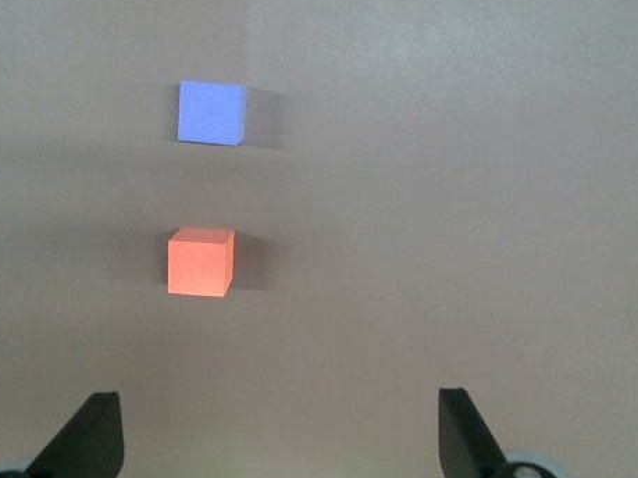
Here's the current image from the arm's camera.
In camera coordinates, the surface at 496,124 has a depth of 59.3 cm.
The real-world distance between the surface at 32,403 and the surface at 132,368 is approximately 14.5 cm.
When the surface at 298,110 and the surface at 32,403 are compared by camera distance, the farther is the surface at 32,403.
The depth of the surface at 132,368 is 68.6 cm.
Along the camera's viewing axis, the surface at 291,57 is 57.5 cm out.
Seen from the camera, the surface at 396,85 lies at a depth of 58.2 cm.
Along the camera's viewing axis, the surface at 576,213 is 62.0 cm out.
